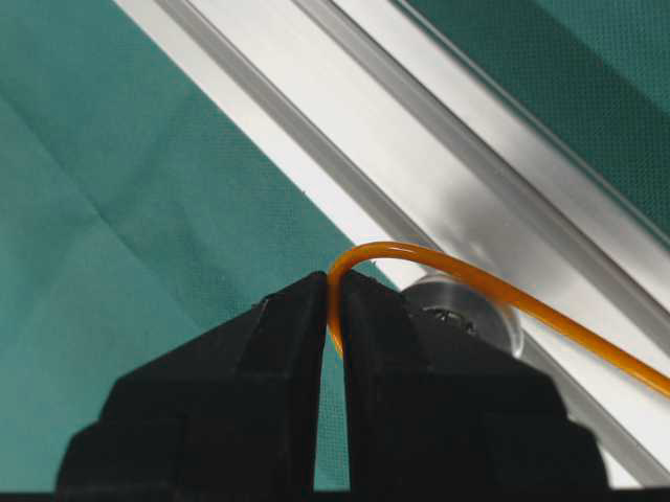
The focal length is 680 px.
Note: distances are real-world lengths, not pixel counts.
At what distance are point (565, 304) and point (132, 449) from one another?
13.5 cm

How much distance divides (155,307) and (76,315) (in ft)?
0.150

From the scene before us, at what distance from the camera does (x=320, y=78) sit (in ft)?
0.658

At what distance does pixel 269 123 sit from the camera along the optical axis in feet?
0.691

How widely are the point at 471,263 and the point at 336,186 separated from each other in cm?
4.6

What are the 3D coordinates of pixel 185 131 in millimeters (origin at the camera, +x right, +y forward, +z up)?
(-54, 253, 48)

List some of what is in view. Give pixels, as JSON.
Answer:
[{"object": "thin orange rubber band", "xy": [441, 260]}]

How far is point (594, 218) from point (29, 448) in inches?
11.27

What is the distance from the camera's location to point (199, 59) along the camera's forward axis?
0.217 m

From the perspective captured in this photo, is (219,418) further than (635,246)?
No

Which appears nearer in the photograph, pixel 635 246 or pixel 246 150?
pixel 635 246

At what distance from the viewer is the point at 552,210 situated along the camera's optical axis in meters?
0.180

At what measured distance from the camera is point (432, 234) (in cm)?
19.2

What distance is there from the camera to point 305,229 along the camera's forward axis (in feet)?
0.783

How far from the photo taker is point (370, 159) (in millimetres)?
198

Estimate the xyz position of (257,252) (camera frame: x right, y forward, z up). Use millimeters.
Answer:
(-27, 249, 3)

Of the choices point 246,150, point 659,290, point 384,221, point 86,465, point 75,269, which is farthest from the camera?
point 75,269

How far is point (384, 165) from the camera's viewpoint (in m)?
0.196
